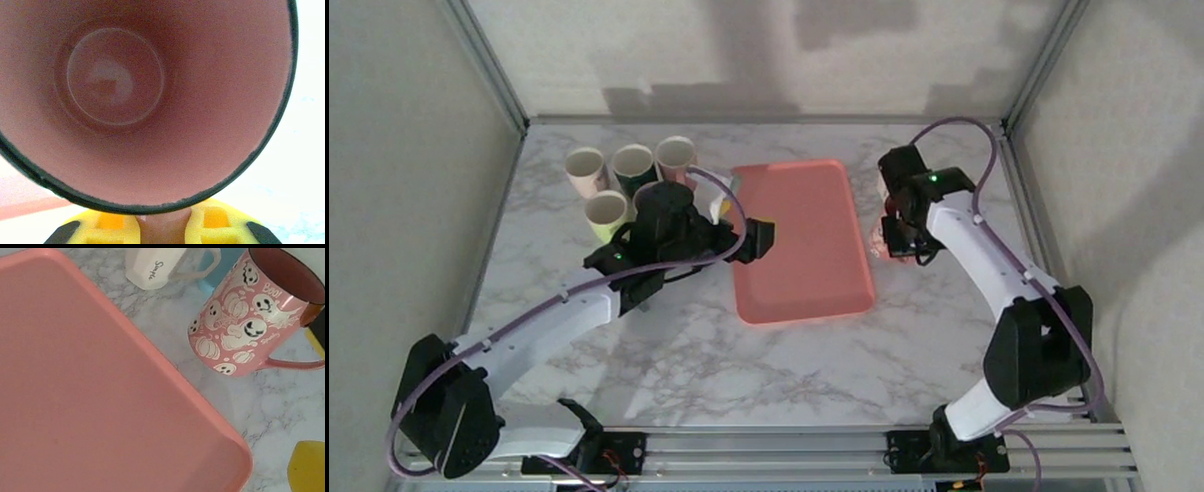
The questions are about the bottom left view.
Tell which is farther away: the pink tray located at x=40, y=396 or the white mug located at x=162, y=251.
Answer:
That would be the white mug.
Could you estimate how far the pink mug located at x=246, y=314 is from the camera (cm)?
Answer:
Approximately 31.6 cm.
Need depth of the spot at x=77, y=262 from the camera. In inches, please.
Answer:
It's 17.9 in away.
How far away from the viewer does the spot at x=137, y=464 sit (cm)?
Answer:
33.7 cm.
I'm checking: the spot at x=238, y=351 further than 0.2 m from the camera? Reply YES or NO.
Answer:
YES
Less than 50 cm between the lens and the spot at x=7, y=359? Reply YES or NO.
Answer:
YES
